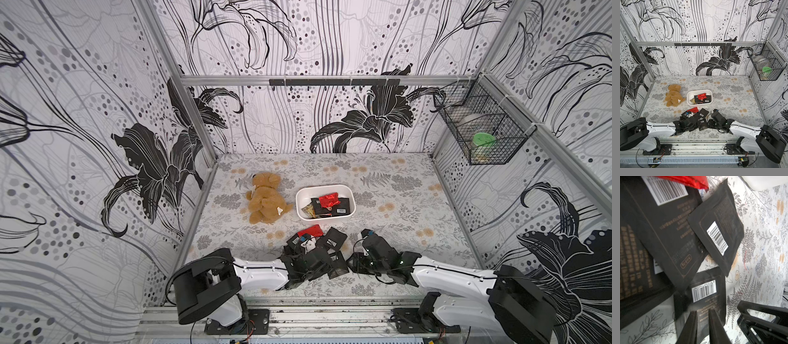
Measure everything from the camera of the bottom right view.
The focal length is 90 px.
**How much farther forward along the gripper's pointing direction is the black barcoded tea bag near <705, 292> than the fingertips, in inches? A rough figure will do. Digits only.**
1

